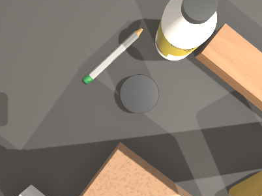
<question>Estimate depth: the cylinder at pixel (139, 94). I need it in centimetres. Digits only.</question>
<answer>40.4</answer>
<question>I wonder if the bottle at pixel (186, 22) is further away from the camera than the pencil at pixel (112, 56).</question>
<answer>no</answer>
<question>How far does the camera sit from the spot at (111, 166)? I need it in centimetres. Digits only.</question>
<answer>36.8</answer>
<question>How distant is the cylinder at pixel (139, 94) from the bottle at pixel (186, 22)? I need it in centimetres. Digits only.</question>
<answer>14.4</answer>
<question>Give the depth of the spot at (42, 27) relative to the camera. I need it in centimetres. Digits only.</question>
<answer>43.1</answer>
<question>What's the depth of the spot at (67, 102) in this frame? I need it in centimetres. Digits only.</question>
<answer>43.0</answer>
